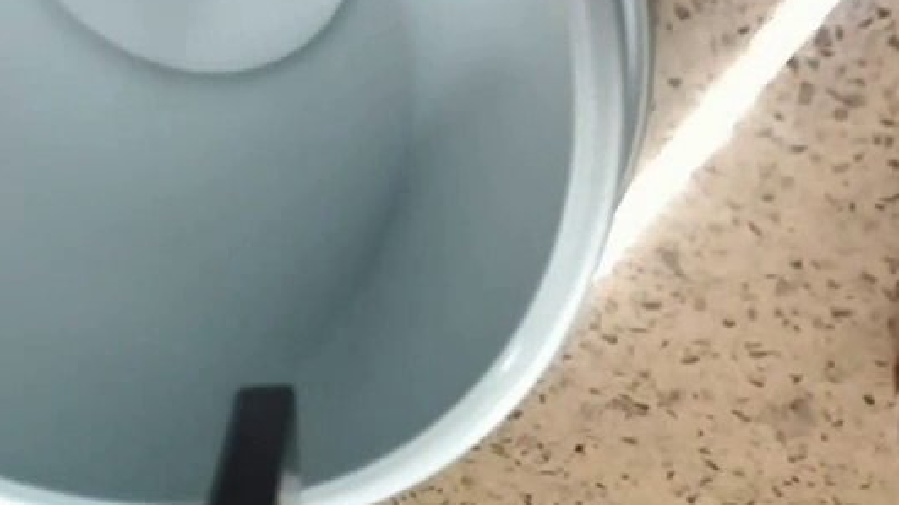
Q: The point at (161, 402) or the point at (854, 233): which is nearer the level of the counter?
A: The point at (854, 233)
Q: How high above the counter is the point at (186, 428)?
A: 6 centimetres
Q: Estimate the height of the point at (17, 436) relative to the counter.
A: 7 centimetres
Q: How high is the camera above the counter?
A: 23 centimetres
